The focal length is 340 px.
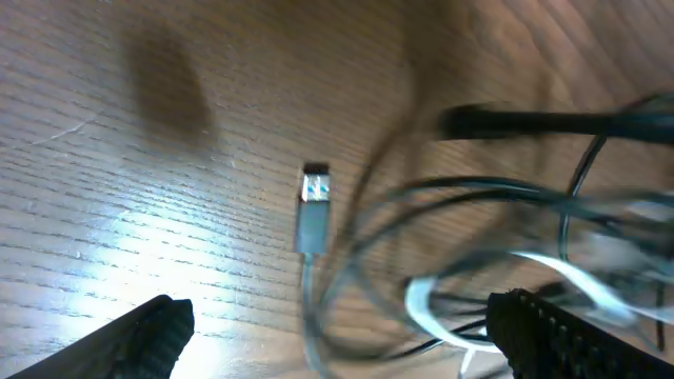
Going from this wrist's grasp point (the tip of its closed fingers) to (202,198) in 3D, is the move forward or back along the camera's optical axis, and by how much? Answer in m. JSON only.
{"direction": "forward", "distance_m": 0.049}

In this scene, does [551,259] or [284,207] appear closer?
[284,207]

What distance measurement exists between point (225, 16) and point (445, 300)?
20.3cm

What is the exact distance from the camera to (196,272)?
0.15 metres

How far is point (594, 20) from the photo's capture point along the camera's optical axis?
190mm

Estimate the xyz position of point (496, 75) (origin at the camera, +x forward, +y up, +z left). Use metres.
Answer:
(0.178, 0.060, -0.082)

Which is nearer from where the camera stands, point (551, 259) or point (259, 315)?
point (259, 315)

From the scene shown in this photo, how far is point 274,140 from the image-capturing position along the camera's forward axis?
147mm

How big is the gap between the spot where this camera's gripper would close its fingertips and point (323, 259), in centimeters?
8.3

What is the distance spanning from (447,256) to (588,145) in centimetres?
12.2

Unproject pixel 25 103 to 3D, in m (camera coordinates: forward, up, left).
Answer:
(0.112, 0.029, 0.104)

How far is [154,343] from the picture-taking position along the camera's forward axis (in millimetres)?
81

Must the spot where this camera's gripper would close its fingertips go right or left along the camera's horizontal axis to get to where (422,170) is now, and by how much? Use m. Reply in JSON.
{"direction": "right", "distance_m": 0.045}

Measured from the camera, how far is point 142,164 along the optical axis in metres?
0.13

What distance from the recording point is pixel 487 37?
0.17 m

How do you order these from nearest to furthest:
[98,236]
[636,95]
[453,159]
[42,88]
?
[42,88] → [98,236] → [453,159] → [636,95]

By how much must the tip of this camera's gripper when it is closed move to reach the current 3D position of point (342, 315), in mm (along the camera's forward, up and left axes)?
(100, -38, -3)

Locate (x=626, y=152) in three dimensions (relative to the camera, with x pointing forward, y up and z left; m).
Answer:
(0.242, 0.027, -0.205)

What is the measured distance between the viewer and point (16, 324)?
134mm

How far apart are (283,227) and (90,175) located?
0.08m

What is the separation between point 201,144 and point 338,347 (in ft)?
0.47

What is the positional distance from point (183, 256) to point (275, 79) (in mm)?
86

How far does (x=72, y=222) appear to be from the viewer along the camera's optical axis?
12.9 centimetres

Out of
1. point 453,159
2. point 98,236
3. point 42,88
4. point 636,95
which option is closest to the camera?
point 42,88

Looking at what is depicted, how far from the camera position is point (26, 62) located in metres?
0.11

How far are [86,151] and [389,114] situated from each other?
0.406ft

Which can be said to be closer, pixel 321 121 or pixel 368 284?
pixel 321 121
